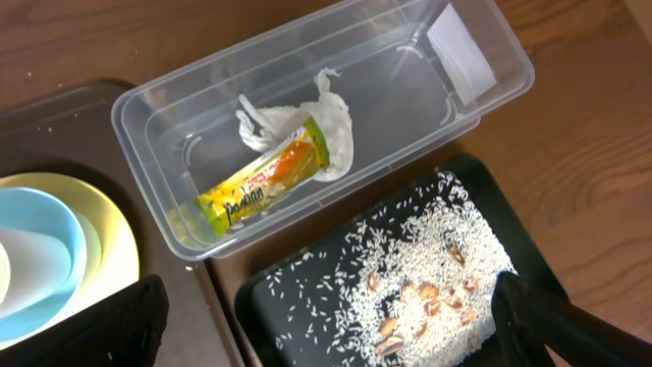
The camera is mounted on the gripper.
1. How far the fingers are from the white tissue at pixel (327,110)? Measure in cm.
24.9 centimeters
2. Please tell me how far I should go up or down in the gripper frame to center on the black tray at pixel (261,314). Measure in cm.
17.5 centimeters down
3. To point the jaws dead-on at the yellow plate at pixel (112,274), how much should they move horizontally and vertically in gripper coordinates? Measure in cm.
19.3 centimeters left and 12.9 centimeters down
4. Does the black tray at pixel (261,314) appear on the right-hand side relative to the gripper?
Nope
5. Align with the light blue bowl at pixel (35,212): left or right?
Left
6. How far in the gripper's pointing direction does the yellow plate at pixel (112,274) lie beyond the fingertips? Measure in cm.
16.3 centimeters
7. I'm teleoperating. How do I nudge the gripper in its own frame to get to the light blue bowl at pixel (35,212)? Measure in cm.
23.6 centimeters left, 6.2 centimeters down and 15.9 centimeters forward
